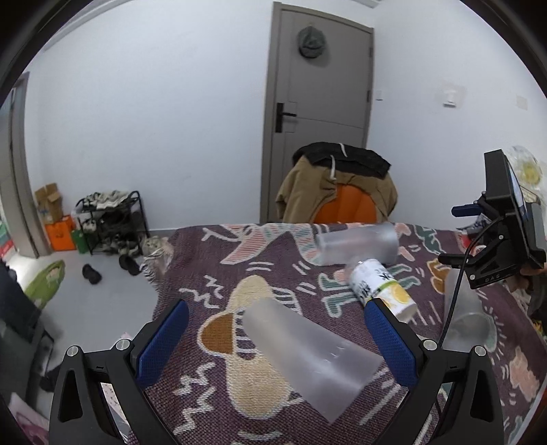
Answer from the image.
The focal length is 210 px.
lens-to-spot at pixel <339, 62> distance: 1.18 meters.
the spot at pixel <289, 100> distance from viewpoint: 1.32 meters.
measured depth of the spot at pixel <346, 63>: 1.19 meters.
the spot at pixel <189, 113> depth from viewpoint: 1.25 meters.
est. distance the spot at pixel <346, 63> to the spot at pixel <230, 88>: 0.95 meters.
the spot at pixel <230, 88> depth: 1.21 meters.
range to the spot at pixel <144, 236>: 1.58 meters.
camera range to the spot at pixel <178, 77>: 1.07 meters.
